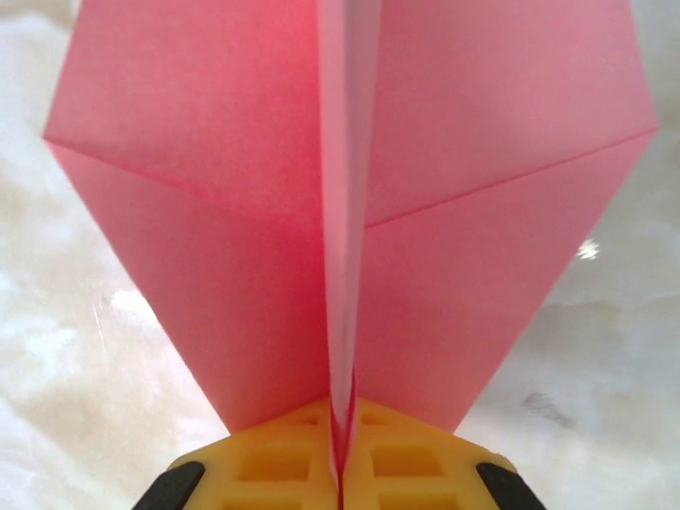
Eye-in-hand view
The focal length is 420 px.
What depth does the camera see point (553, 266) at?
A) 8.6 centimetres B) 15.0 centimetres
A) 8.6 centimetres
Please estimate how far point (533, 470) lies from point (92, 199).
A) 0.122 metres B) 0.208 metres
A) 0.122 metres
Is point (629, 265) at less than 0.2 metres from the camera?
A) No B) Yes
B) Yes
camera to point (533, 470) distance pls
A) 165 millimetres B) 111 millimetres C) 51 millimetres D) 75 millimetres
B) 111 millimetres
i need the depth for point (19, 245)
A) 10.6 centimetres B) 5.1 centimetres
A) 10.6 centimetres
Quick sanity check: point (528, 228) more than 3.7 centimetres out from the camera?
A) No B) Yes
B) Yes
